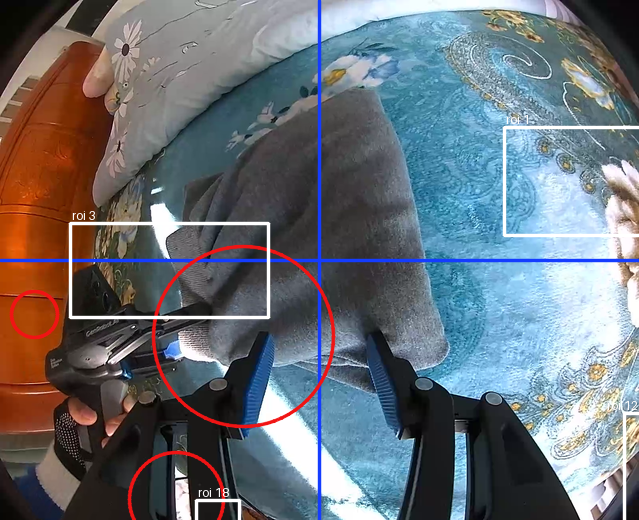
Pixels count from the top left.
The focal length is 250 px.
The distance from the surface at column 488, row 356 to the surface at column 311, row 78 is 351 millimetres.
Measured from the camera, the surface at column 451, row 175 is 166 millimetres away.
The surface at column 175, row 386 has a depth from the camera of 311 millimetres.
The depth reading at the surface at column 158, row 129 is 325 millimetres.
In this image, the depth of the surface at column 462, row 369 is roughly 152 millimetres.
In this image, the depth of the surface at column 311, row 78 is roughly 240 millimetres.
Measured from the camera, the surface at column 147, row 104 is 326 millimetres away.
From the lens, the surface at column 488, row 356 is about 143 millimetres away.
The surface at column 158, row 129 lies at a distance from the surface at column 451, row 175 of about 472 millimetres.
